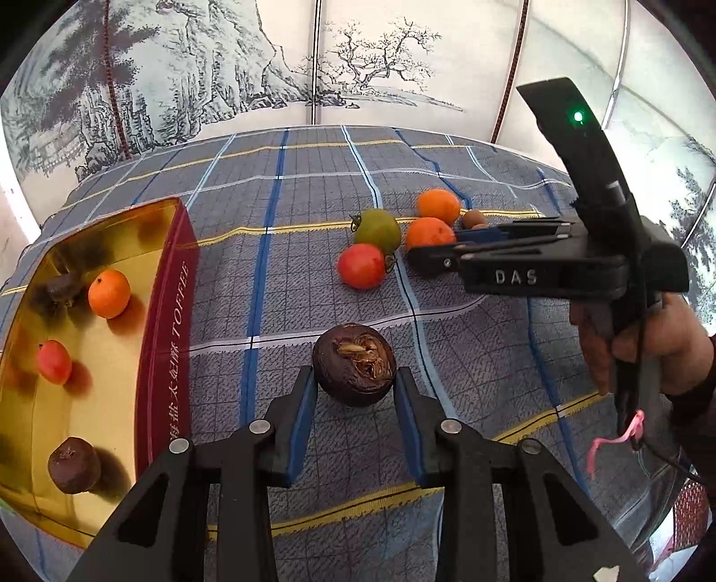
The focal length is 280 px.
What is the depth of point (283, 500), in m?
0.105
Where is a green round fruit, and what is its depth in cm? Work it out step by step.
Position in the image: (374, 227)
Endpoints: (353, 219), (401, 239)
Size in the image = √((401 - 353)² + (239 - 219)²) = 52 px
Physical size ≈ 3.8 cm
Distance = focal length × physical size / size in the image = 280 × 3.8 / 52 = 20.5 cm
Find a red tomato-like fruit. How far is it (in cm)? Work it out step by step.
Position in the image: (361, 263)
Endpoints: (337, 266), (385, 266)
Size in the image = 385 - 337 = 48 px
Physical size ≈ 3.1 cm
Distance = focal length × physical size / size in the image = 280 × 3.1 / 48 = 18.1 cm
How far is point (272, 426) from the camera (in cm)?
7.9
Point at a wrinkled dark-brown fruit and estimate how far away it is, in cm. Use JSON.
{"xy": [354, 360], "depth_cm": 10.8}
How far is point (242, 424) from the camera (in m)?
0.127
